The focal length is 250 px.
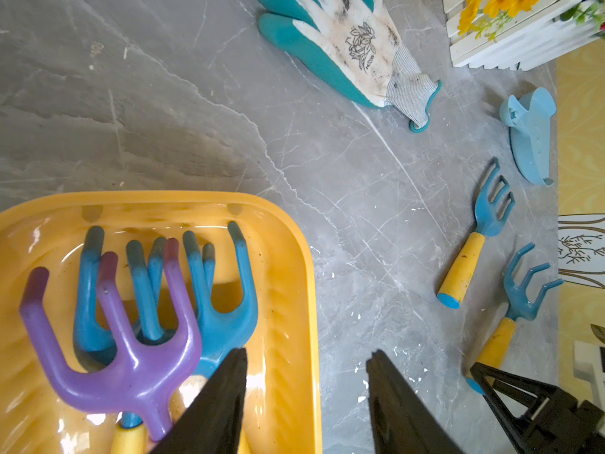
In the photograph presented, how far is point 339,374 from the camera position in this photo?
253 millimetres

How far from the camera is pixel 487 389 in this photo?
0.30 m

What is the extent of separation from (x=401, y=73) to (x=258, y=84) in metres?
0.16

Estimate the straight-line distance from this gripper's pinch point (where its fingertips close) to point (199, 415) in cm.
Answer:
4.0

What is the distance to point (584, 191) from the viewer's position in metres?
0.48

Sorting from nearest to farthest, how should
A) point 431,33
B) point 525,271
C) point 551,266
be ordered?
point 431,33
point 525,271
point 551,266

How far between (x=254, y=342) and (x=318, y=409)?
0.07 meters

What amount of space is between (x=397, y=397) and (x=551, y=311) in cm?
57.2

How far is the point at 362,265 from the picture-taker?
10.43 inches

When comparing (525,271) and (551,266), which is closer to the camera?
(525,271)

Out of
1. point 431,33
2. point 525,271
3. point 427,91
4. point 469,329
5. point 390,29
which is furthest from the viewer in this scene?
point 525,271

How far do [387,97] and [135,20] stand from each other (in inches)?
8.88

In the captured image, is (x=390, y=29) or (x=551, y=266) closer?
(x=390, y=29)

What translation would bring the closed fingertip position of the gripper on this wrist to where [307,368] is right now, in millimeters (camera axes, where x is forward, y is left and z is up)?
(74, -4, -40)

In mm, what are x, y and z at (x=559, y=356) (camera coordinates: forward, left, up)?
(466, -468, -220)

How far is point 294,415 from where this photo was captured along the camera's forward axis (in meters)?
0.19

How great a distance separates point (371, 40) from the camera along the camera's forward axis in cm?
25.4

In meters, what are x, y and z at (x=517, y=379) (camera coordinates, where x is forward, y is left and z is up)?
(0.288, -0.241, -0.159)

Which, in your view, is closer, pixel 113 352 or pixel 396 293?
pixel 113 352

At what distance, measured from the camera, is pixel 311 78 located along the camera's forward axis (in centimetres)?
23.8

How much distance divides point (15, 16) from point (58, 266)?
14.3 centimetres

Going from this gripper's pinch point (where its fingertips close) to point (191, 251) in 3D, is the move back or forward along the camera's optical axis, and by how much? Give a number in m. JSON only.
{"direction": "forward", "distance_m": 0.072}

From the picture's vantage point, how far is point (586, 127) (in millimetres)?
479

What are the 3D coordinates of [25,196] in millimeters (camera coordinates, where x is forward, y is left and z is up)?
(152, 167, 17)

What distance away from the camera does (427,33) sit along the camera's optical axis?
1.024ft

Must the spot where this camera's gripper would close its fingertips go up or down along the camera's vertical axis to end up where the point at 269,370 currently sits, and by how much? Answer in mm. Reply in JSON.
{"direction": "down", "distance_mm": 65}

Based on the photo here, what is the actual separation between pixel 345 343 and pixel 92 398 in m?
0.20
